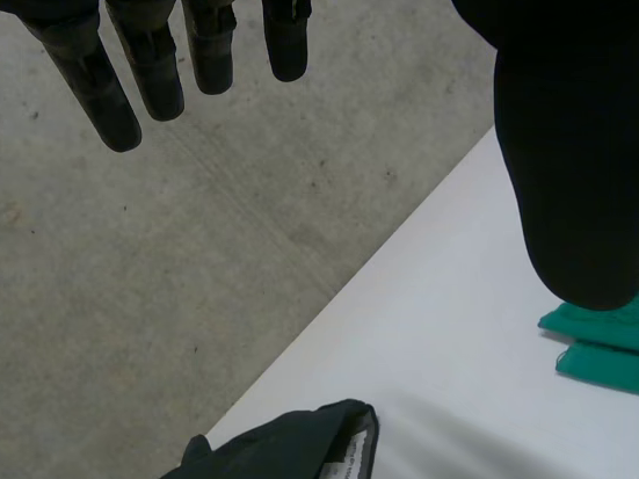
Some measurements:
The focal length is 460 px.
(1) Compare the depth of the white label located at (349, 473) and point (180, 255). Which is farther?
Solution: point (180, 255)
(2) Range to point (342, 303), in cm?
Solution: 67.2
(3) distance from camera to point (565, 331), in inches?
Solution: 11.7
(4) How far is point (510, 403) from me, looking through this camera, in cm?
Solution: 28.6
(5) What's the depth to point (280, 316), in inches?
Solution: 27.7
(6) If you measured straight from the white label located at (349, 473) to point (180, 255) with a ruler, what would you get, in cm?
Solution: 42.9
